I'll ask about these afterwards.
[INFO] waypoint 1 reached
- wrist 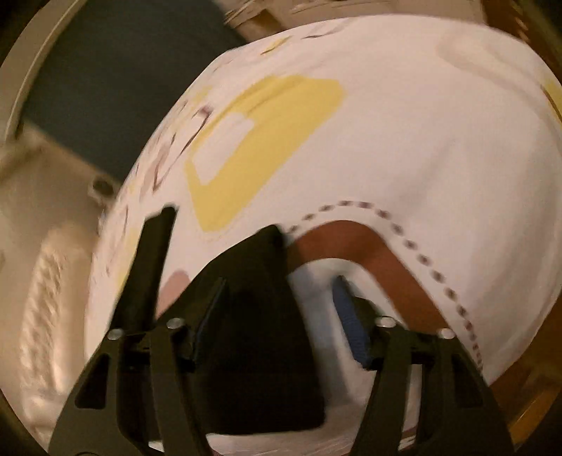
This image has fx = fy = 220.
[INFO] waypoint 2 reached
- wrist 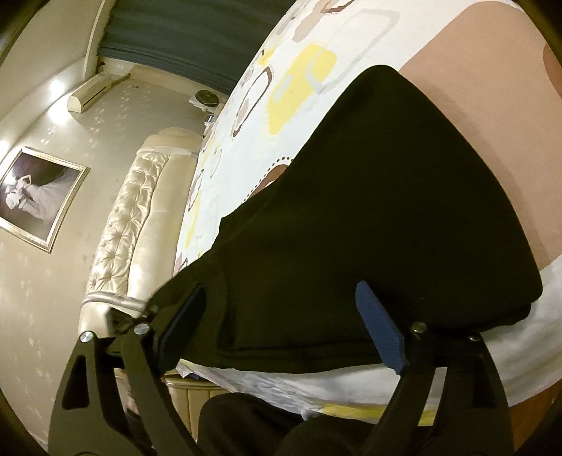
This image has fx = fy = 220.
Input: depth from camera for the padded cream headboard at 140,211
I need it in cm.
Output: 124.1
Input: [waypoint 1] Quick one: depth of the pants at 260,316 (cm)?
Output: 11.2
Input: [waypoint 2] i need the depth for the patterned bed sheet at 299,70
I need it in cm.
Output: 31.9
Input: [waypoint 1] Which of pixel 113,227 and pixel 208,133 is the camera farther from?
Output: pixel 113,227
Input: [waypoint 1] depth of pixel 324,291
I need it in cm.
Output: 10.9
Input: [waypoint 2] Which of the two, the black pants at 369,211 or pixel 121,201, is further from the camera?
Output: pixel 121,201
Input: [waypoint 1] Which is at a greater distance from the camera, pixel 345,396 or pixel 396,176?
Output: pixel 396,176
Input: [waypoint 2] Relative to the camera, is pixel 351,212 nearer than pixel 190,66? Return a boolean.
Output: True
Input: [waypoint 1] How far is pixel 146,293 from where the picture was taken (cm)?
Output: 21.5
